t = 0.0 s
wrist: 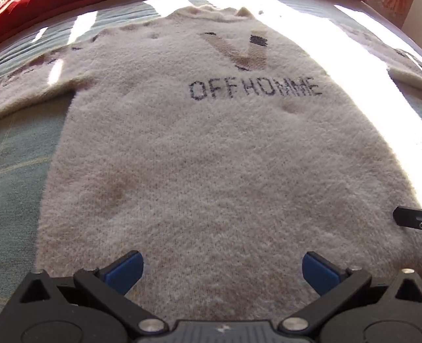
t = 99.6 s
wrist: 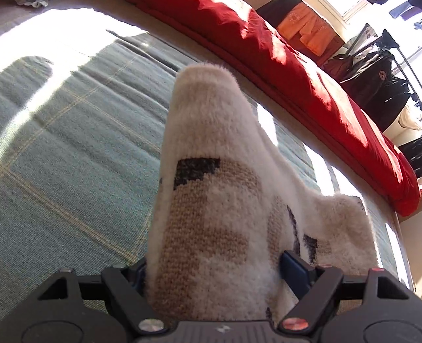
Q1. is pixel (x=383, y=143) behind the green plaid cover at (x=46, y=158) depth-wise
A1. yes

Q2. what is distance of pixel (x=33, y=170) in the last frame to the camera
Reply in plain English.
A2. Its depth is about 201 mm.

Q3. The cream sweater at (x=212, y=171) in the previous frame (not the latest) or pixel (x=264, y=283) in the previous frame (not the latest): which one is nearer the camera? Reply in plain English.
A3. Pixel (x=264, y=283) in the previous frame (not the latest) is nearer the lens.

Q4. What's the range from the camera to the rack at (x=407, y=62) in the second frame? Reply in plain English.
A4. 1437 mm, roughly.

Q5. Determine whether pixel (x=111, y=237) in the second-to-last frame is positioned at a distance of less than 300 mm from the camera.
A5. yes

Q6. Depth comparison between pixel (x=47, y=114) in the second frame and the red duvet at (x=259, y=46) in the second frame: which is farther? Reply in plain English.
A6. The red duvet at (x=259, y=46) in the second frame, by depth.

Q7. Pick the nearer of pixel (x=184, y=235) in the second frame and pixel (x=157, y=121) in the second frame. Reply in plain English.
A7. Pixel (x=184, y=235) in the second frame, by the look of it.

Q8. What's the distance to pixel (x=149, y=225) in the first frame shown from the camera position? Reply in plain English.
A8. Maybe 169 mm.

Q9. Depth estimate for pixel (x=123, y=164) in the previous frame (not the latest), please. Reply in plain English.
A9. About 198 mm.

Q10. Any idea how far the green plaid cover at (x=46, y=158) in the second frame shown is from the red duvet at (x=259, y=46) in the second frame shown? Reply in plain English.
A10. Somewhere around 654 mm.

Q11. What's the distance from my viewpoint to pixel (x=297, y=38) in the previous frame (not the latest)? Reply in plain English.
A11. 347 mm.

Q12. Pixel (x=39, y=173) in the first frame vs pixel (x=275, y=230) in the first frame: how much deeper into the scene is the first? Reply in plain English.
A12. Pixel (x=39, y=173) in the first frame is farther by 35 mm.

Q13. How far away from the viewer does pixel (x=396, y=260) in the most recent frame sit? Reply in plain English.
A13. Depth: 714 mm.

